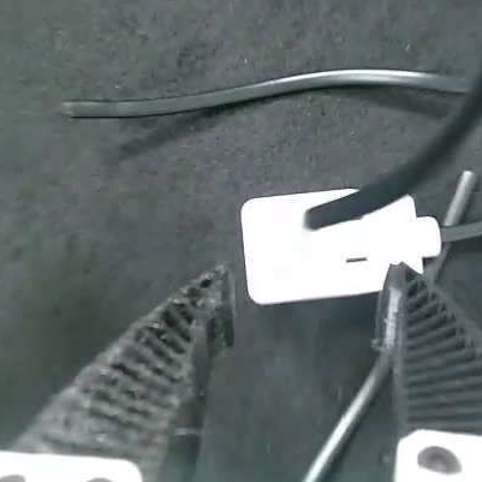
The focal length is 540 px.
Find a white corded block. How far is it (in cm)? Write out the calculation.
Position in the image: (296, 263)
Edges: (244, 252), (439, 233)
Apparent span = √((439 - 244)² + (252 - 233)²) = 196 px
Physical span ≈ 5.1 cm
Distance from the camera = focal length · physical span / apparent span = 540 · 5.1 / 196 = 14.1 cm
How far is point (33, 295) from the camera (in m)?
0.160
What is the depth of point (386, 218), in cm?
13.7
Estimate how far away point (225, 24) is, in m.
0.166
